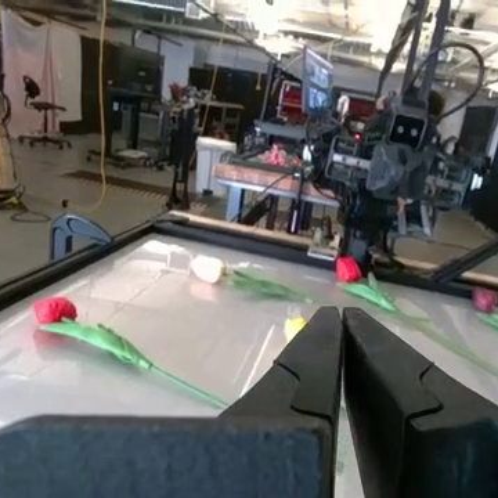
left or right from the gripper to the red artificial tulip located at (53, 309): Left.
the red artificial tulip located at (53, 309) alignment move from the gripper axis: Left by 0.251 meters, then down by 0.141 meters.
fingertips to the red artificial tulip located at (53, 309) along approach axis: 0.286 meters.
